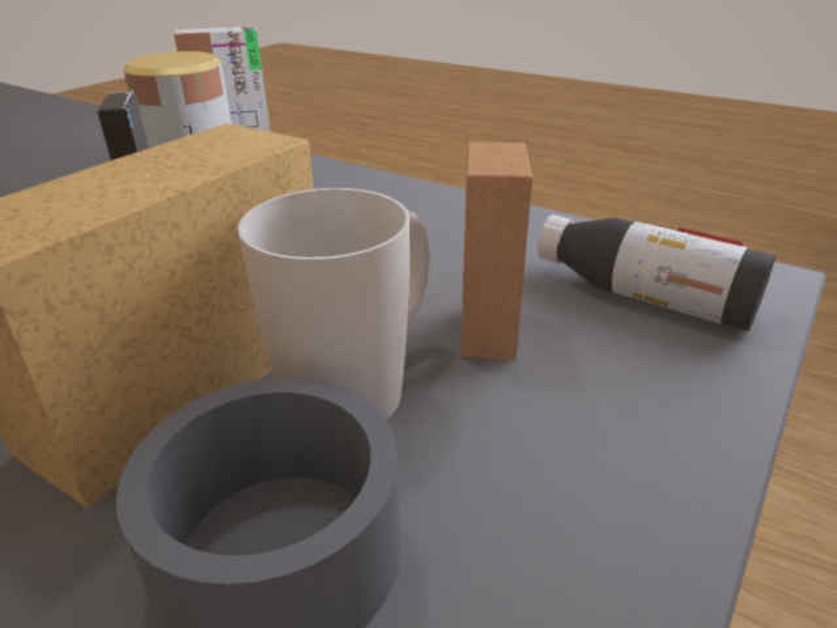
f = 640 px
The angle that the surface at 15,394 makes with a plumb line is 0 degrees.
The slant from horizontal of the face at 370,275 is 89 degrees.
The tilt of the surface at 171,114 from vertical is 0 degrees.
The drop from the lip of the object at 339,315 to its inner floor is 3.7 inches.
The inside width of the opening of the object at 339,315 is 2.8 inches.
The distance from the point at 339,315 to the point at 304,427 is 1.9 inches.
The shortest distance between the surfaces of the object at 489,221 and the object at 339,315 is 0.7 inches.
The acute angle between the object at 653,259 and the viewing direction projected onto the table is 55 degrees.
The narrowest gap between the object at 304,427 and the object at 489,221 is 3.9 inches.
